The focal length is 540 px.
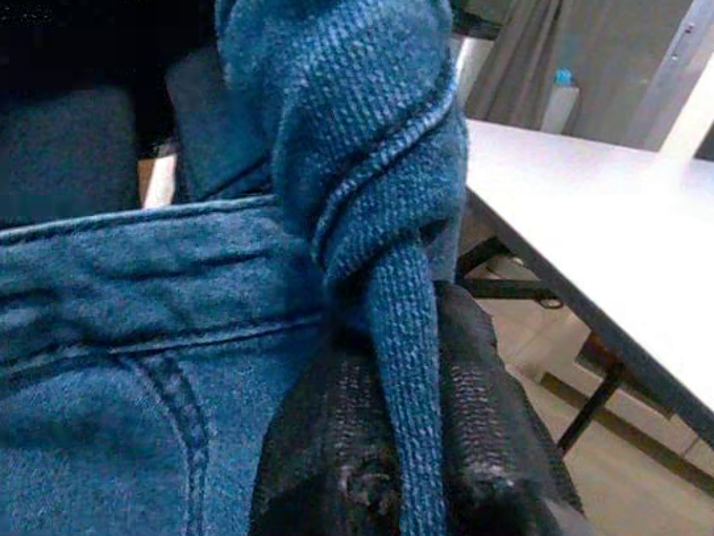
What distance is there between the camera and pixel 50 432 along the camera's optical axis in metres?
0.103

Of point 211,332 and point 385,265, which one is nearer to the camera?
point 385,265

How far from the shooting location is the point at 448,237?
74 millimetres

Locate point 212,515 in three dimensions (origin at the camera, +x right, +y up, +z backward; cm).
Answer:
(-2.8, -4.8, -10.3)

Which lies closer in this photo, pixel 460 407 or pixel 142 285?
pixel 460 407

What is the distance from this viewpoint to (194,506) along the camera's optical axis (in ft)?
0.340

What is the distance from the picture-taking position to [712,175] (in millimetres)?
784

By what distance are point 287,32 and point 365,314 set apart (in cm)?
3.8

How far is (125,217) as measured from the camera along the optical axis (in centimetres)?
9.5

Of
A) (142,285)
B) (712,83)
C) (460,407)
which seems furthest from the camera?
(712,83)

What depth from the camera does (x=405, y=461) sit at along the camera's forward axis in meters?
0.061

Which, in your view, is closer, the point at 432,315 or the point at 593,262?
the point at 432,315

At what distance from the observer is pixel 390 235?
0.066 metres

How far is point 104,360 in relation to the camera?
0.340 ft

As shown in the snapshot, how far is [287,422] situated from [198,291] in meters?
0.044

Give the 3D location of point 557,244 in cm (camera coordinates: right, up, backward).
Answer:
(16.0, 1.9, -42.6)

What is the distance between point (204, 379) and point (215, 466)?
1.7cm

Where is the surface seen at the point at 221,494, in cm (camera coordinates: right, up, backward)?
(-2.6, -4.4, -10.4)

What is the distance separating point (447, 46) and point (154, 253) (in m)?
0.063

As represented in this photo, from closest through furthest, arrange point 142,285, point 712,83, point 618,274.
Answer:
point 142,285, point 618,274, point 712,83

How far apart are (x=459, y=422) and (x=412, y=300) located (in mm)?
15

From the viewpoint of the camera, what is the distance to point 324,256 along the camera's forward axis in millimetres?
74

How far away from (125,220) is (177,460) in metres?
0.048
